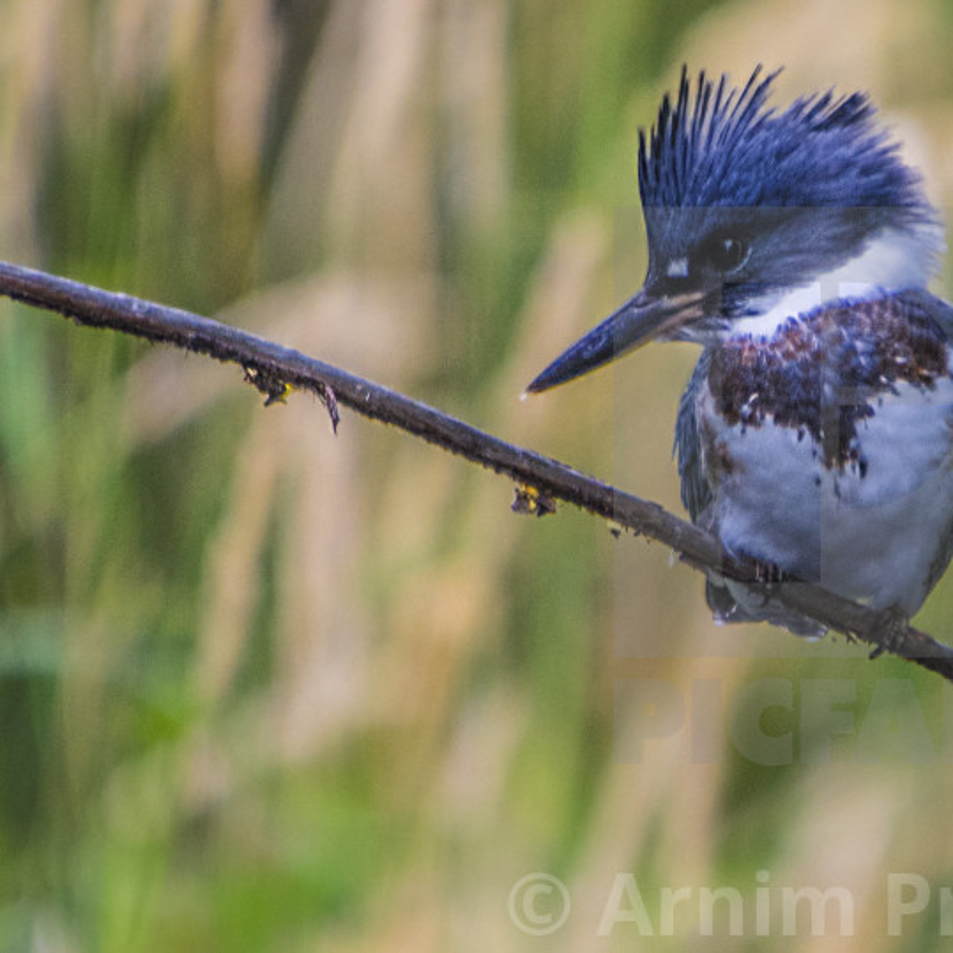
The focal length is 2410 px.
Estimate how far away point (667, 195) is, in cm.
59.1
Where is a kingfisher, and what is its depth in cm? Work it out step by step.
Pixel: (805, 345)
Endpoints: (725, 76), (893, 623)
Size in pixels = √((893 - 725)² + (623 - 76)²) = 572 px
Actual size ≈ 14.5 cm
Distance from the camera = focal length × actual size / size in pixels = 2410 × 14.5 / 572 = 61.1 cm
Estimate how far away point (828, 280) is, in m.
0.625
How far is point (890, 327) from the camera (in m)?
0.613
